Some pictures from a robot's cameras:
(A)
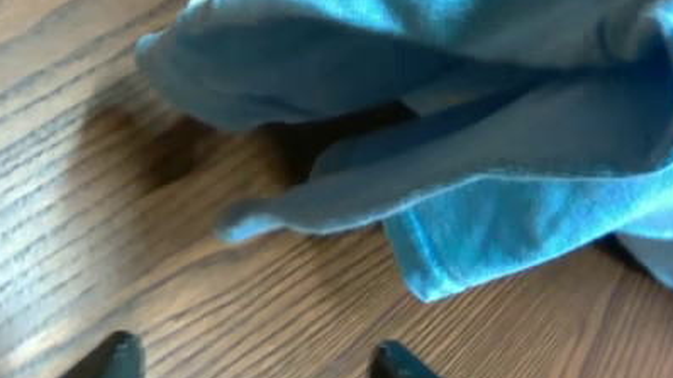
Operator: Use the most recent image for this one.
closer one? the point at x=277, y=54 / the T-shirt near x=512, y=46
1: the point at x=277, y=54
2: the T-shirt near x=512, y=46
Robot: 2
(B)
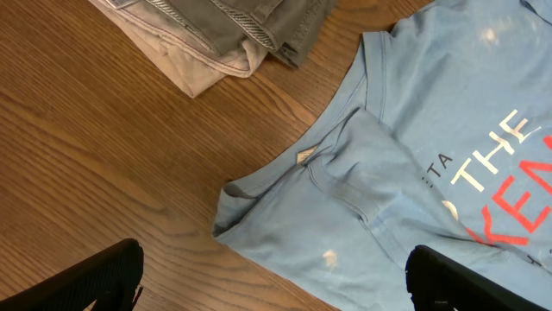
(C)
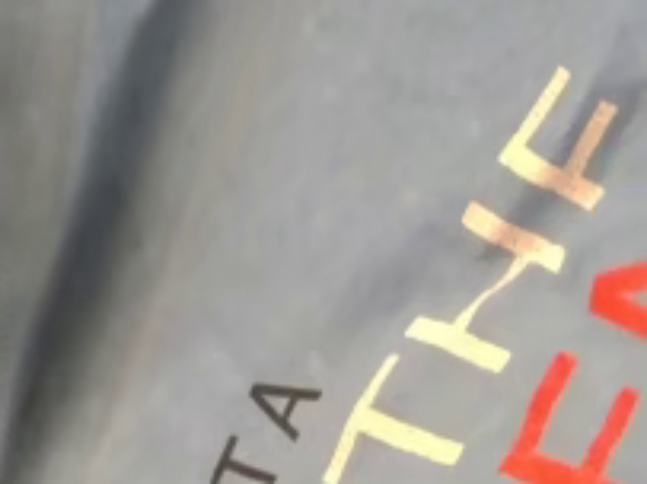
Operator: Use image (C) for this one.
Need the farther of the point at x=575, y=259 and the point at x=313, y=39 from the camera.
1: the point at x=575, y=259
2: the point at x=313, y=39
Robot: 1
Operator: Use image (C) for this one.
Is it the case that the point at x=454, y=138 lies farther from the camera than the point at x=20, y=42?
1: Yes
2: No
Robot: 1
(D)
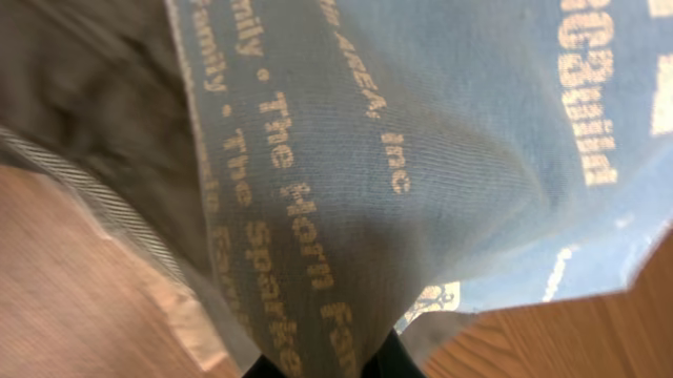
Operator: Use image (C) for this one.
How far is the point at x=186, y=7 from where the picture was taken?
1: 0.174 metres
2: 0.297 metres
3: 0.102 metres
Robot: 1
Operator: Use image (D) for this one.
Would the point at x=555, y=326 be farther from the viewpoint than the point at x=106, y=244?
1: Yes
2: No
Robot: 1
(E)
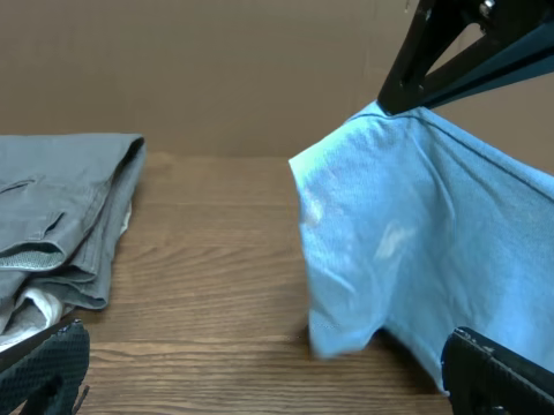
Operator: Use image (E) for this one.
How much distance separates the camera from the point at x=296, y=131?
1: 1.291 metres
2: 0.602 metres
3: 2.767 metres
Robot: 2
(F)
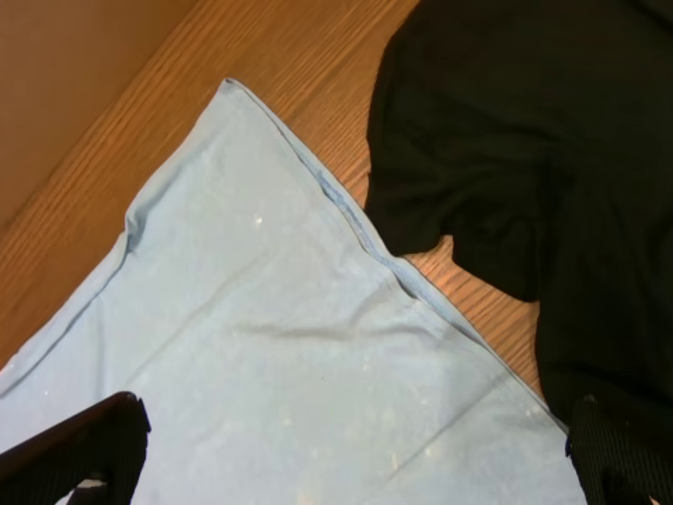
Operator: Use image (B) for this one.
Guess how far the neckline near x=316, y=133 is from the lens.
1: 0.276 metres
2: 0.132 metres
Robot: 1
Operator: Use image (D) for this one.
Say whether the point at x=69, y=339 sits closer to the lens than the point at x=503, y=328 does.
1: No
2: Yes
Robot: 2
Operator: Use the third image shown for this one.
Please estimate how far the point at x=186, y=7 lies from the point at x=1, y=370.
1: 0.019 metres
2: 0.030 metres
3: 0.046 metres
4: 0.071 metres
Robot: 4
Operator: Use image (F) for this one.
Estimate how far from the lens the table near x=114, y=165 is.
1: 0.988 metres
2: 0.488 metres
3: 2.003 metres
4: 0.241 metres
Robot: 2
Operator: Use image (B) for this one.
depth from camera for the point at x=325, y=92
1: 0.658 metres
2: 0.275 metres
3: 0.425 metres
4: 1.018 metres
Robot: 2
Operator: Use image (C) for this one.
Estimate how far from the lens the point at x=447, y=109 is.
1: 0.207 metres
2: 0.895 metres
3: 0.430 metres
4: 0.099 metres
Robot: 1
